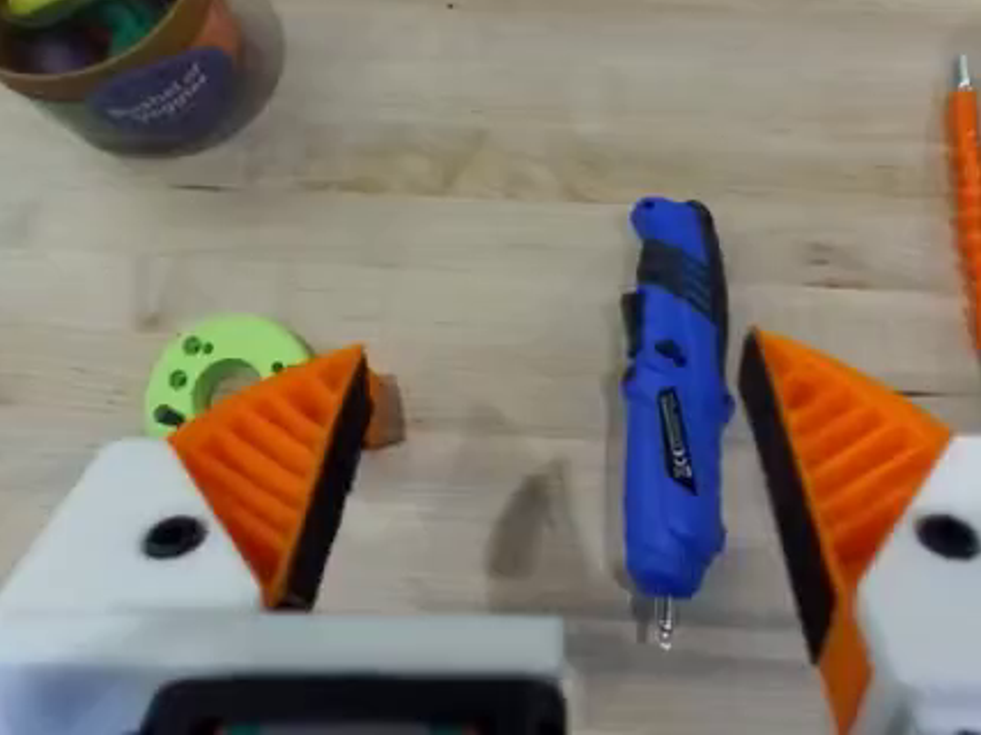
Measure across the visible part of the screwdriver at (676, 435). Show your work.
True size: about 20.0 cm
Opposite edges: (676, 200), (676, 598)
Size in pixels = 598 - 200 = 398 px
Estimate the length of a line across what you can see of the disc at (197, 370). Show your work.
True size: about 7.9 cm
Opposite edges: (145, 398), (281, 325)
Size in pixels = sqrt((281 - 145)^2 + (398 - 325)^2) = 154 px
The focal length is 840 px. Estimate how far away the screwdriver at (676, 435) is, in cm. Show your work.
Distance = focal length * true size / size in pixels = 840 * 20.0 / 398 = 42.2 cm
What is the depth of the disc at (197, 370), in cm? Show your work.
Distance = focal length * true size / size in pixels = 840 * 7.9 / 154 = 43.1 cm
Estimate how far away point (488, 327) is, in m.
0.467
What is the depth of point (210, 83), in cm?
47.9
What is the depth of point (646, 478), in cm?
39.6
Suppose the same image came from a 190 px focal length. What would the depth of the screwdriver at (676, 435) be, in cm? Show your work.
Distance = focal length * true size / size in pixels = 190 * 20.0 / 398 = 9.5 cm
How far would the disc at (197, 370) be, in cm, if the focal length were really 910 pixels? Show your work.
Distance = focal length * true size / size in pixels = 910 * 7.9 / 154 = 46.7 cm
